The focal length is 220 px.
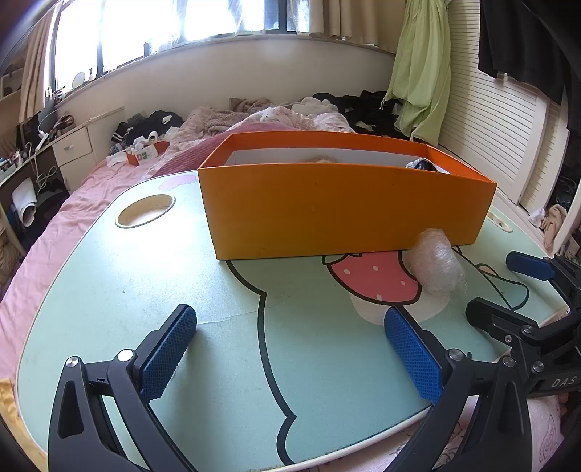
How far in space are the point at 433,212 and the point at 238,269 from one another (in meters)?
0.15

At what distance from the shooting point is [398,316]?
99mm

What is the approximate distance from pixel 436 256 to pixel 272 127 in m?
0.39

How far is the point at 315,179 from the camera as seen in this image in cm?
12.6

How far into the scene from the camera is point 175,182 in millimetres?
300

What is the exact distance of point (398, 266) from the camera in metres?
0.16

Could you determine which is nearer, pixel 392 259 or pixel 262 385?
pixel 262 385

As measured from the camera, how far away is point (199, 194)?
0.26m

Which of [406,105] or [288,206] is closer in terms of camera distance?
[288,206]

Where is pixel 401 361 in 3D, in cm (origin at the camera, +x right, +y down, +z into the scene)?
(5.9, 6.2, 9.7)

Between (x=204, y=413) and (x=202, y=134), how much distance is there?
3.939 ft

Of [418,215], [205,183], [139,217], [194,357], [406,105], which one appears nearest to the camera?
[194,357]

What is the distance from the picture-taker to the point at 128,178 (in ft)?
2.49

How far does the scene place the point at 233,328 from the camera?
118mm

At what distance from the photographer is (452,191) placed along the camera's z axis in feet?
0.44

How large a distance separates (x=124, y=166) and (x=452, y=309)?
4.333 ft

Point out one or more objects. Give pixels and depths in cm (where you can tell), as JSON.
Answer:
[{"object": "mint-green table", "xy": [145, 291], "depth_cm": 13.6}, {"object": "orange box", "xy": [345, 207], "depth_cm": 13.9}, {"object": "printed strawberry cartoon", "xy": [374, 280], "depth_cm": 14.7}, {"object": "light green cloth", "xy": [421, 69]}]

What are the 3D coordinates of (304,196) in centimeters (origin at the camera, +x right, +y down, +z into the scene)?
(0.9, -2.9, 13.3)
